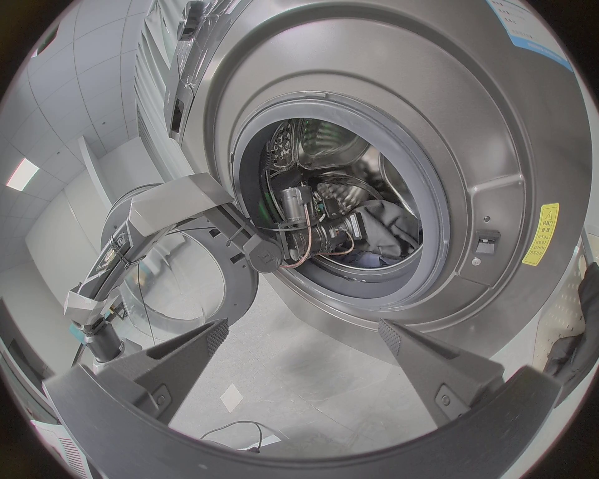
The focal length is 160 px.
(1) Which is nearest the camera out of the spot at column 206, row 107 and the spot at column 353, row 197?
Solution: spot at column 206, row 107
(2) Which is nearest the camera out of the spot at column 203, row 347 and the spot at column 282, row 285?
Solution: spot at column 203, row 347
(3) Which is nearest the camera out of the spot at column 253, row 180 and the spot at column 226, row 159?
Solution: spot at column 226, row 159
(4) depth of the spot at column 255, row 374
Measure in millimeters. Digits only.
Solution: 499
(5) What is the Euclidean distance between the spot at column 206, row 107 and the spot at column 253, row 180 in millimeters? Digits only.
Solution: 145
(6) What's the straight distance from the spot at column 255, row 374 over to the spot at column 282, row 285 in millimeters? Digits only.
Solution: 408
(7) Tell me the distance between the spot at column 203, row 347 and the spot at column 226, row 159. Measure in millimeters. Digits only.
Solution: 268
